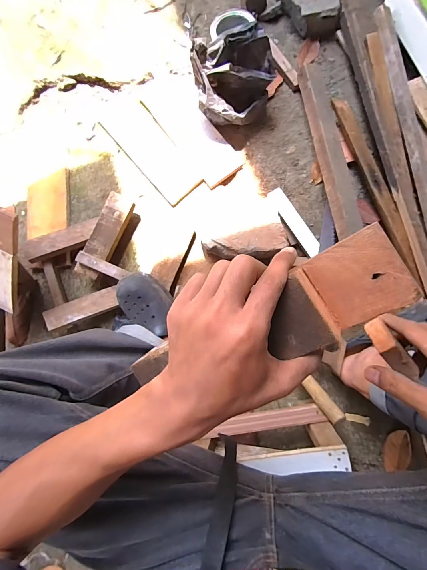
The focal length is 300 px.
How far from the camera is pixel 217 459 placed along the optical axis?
0.434 metres

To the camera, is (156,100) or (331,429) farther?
(156,100)

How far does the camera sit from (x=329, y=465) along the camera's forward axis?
0.508m

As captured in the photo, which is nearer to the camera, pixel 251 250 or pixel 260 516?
pixel 260 516

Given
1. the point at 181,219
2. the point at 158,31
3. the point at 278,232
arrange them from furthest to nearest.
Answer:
the point at 158,31 → the point at 181,219 → the point at 278,232

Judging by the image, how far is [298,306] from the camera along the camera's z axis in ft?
0.725

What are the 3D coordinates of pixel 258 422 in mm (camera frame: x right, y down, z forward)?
(96, 296, 640)

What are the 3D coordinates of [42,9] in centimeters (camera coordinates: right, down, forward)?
(-53.9, -87.1, 93.9)

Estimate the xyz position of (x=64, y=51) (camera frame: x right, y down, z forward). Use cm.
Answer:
(-45.5, -71.4, 90.8)

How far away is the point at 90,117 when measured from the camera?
88.3 cm

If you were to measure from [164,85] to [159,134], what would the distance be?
0.167 m

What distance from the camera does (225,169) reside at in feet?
2.644

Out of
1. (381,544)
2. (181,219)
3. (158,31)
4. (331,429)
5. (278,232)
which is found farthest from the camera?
(158,31)

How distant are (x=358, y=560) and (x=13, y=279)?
724 mm

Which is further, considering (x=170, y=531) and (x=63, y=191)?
(x=63, y=191)

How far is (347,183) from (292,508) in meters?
0.664

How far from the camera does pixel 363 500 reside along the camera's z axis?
35.3 centimetres

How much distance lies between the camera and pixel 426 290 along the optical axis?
67.1 centimetres

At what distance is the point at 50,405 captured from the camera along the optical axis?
360 mm

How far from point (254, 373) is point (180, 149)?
775mm

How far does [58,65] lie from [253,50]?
62.3 centimetres

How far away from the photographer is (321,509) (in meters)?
0.370

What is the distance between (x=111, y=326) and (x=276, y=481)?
0.552m
